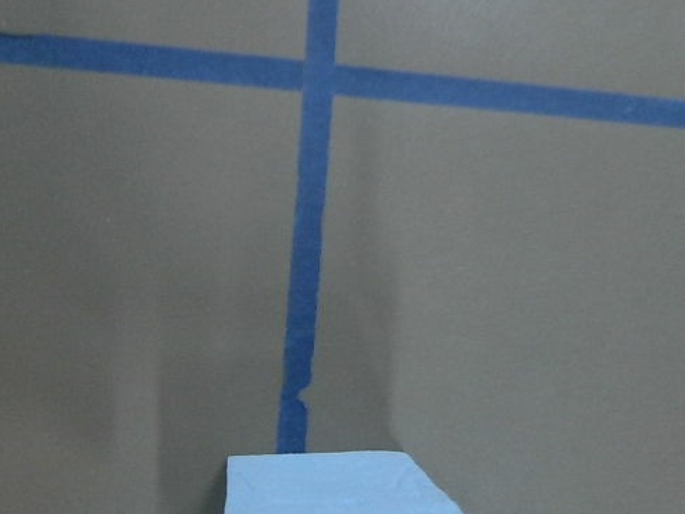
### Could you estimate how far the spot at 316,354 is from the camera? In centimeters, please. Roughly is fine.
21 cm

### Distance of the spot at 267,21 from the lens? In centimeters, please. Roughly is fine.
21 cm

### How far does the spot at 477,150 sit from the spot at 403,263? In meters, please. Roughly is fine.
0.05 m

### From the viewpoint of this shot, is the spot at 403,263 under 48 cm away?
yep

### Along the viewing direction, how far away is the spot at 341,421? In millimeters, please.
214 mm

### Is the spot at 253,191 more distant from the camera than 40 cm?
nope

